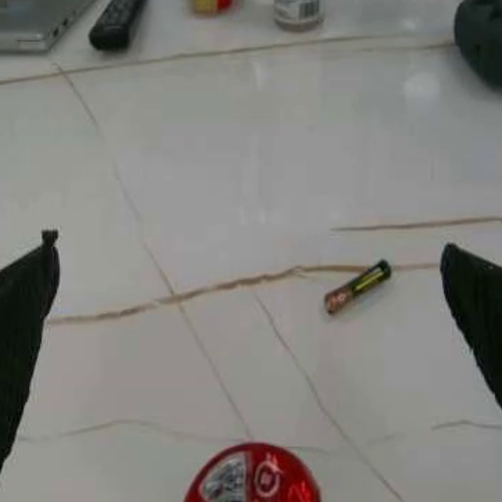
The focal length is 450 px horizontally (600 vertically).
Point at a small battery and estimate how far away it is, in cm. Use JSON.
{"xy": [359, 284], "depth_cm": 25.8}
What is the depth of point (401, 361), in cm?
23.2
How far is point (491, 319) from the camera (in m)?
0.097
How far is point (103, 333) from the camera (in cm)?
26.8
